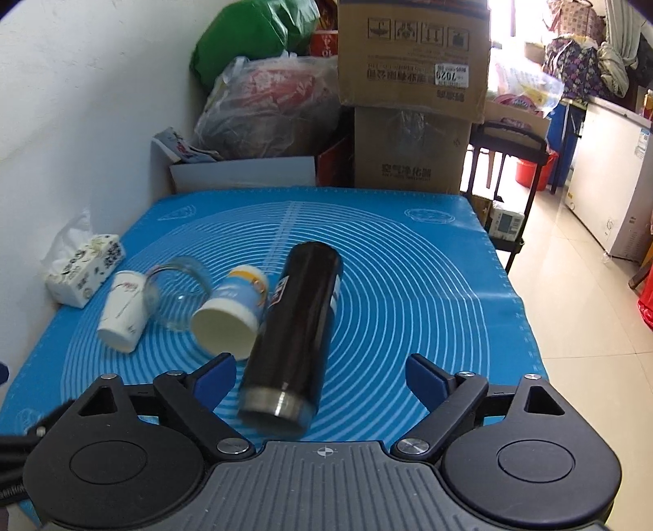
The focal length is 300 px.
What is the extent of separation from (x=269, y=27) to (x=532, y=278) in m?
1.288

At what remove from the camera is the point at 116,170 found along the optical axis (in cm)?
48.4

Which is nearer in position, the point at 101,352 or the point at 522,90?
the point at 101,352

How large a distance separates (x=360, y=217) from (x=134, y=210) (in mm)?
491

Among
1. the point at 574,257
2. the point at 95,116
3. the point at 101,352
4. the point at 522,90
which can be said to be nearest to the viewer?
the point at 101,352

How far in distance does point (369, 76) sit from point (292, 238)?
31.3 centimetres

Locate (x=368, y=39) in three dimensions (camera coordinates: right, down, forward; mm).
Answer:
(69, -411, 379)

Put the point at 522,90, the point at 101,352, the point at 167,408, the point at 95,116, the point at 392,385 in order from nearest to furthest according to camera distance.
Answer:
the point at 167,408 → the point at 392,385 → the point at 101,352 → the point at 95,116 → the point at 522,90

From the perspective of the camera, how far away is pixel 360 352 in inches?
12.09

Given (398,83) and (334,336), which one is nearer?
(334,336)

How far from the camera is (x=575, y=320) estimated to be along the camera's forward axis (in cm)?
89.4

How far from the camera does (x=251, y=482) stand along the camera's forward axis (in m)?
0.046

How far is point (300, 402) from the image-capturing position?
211 millimetres

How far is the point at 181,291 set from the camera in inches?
14.13

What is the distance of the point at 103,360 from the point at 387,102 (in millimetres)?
585

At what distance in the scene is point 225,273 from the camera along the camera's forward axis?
413 mm

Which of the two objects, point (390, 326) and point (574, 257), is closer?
point (390, 326)

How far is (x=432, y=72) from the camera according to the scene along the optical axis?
1.297ft

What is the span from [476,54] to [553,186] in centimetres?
206.8

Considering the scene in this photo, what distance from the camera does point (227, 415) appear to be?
25.5 centimetres

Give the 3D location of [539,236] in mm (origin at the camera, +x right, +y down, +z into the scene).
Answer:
(1136, -270, 1324)

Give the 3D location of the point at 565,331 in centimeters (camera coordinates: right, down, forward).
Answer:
(88.1, 16.4, 86.2)

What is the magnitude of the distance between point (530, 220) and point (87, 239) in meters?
1.929
